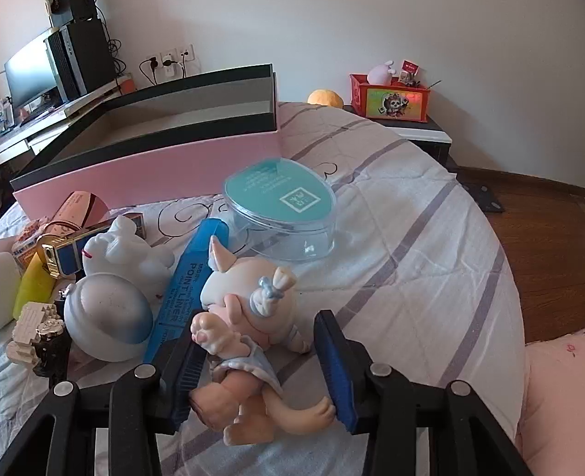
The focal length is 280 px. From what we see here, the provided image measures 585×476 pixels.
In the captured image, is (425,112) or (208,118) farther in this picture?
(425,112)

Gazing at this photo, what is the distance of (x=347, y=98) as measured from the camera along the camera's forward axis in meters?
1.26

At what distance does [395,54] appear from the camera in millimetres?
1084

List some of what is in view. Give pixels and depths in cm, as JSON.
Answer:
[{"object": "small fox-like figurine", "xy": [246, 327], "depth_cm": 9.5}]

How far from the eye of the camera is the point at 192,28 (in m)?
1.00

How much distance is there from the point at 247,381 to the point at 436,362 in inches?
3.33

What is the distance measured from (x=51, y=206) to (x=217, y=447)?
0.26 meters

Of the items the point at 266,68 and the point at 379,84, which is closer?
the point at 266,68

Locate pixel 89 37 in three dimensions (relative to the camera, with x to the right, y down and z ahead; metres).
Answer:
(-0.876, -0.938, 0.789)

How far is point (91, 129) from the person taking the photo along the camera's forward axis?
12.61 inches

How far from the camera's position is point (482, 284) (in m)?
0.13

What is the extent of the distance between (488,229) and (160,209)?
9.81 inches

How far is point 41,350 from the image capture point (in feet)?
0.26

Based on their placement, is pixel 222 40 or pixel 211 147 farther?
pixel 222 40

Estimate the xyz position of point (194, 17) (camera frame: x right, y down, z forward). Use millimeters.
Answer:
(-412, -1033, 962)

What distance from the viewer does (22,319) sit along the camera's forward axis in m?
0.10

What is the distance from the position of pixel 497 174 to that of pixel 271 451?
198.4 cm

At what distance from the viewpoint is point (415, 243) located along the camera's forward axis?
0.524 feet
